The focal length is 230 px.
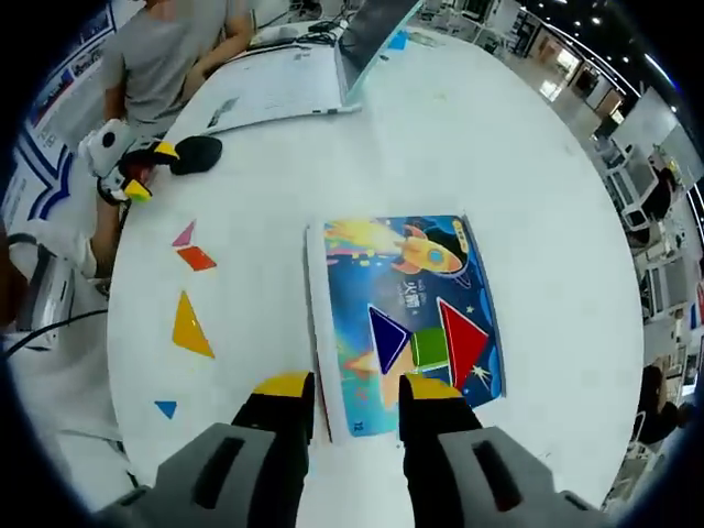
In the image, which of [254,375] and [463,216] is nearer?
[254,375]

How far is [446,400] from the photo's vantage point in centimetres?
7.7

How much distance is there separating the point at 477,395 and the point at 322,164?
1.025 ft

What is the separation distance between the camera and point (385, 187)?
268 millimetres

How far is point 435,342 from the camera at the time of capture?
188mm

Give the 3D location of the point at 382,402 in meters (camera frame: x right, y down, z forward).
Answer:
(0.022, 0.113, 0.169)

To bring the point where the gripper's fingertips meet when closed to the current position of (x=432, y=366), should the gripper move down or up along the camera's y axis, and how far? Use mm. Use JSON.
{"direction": "down", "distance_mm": 33}

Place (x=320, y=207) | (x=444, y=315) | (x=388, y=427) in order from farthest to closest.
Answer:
1. (x=320, y=207)
2. (x=444, y=315)
3. (x=388, y=427)

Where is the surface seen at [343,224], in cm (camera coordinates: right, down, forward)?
(-1.1, -4.0, 22.3)

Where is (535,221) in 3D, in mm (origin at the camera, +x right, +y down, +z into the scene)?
(284, -70, 281)

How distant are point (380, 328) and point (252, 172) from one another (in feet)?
0.799

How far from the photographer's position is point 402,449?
176mm

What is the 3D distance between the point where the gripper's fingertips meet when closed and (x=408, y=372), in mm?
71

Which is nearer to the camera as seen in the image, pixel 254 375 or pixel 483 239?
pixel 254 375

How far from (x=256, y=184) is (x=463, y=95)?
492 mm

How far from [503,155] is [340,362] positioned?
1.377ft

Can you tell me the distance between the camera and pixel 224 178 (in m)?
0.257

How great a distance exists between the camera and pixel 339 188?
0.858ft

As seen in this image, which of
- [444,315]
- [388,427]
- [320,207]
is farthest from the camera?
[320,207]

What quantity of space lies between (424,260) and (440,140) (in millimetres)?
226

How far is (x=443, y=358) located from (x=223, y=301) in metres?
0.219

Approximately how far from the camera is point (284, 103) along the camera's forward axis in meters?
0.293

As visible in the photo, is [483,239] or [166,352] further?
[483,239]

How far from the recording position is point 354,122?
0.306 metres

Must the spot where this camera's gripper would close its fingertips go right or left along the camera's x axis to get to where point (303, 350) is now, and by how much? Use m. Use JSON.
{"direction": "left", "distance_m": 0.060}

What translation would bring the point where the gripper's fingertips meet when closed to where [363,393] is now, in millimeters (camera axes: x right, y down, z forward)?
(-5, 49, 43)

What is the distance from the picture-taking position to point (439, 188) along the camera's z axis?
0.275m
